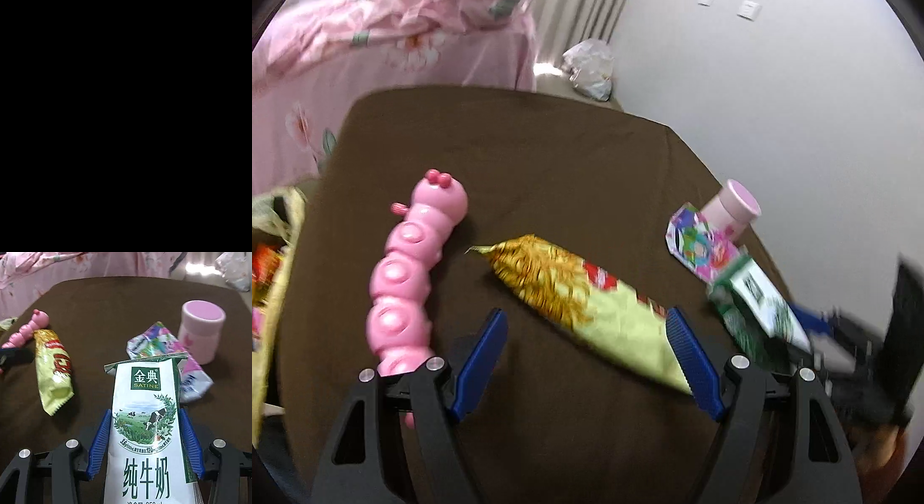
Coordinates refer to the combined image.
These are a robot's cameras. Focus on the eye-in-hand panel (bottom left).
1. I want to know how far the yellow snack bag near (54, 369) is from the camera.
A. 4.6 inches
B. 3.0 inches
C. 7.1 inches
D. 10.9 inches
C. 7.1 inches
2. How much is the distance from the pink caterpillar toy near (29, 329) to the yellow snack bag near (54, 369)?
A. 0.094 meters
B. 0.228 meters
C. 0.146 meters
C. 0.146 meters
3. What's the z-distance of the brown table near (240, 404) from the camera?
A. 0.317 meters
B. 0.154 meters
B. 0.154 meters
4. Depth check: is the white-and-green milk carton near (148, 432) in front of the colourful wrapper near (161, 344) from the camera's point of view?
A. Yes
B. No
A. Yes
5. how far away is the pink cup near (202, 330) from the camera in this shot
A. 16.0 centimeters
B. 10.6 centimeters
A. 16.0 centimeters
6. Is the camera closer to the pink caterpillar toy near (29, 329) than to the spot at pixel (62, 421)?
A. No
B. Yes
A. No
